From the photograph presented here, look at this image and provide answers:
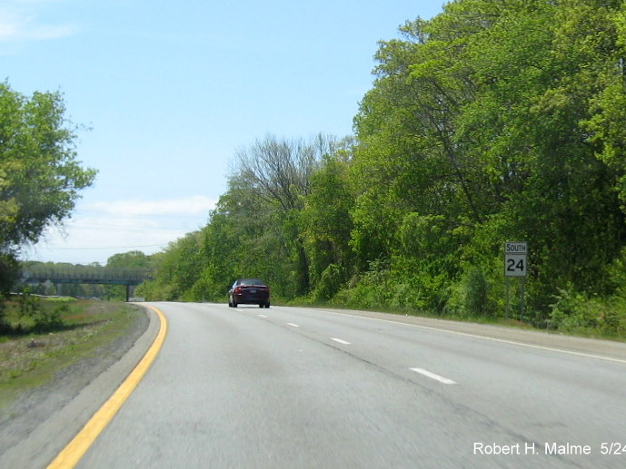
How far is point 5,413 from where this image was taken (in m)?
8.64

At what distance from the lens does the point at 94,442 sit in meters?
7.07

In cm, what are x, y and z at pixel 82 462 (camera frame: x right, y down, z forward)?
(-183, 180, 629)

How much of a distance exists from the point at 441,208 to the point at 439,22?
385 inches

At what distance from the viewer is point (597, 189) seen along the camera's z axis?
1231 inches

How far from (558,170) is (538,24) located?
5848mm

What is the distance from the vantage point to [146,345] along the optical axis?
18.3 metres

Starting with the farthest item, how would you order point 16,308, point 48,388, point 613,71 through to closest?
1. point 16,308
2. point 613,71
3. point 48,388

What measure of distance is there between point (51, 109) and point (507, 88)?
90.5 feet

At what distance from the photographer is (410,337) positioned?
20.1m

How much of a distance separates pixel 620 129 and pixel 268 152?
47349 mm

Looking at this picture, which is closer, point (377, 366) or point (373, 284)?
point (377, 366)

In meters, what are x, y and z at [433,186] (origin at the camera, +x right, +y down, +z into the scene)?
(6.52, -2.60, 43.01)

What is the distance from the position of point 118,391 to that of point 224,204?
68140 mm

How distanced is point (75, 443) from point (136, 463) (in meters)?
1.01

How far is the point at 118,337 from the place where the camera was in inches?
834

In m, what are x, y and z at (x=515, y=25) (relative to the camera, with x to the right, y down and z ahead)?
(7.96, -8.22, 31.35)

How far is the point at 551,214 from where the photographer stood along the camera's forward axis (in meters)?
32.1

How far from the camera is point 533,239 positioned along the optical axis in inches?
1321

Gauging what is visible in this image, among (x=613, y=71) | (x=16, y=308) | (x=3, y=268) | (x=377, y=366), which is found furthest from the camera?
(x=16, y=308)

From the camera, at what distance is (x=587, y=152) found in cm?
2972

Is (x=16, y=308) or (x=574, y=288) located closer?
(x=574, y=288)
